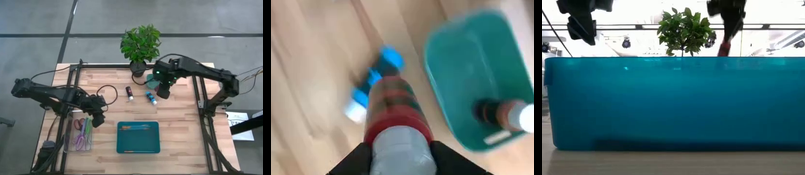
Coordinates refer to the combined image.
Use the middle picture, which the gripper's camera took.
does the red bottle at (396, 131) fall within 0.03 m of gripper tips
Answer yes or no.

Yes

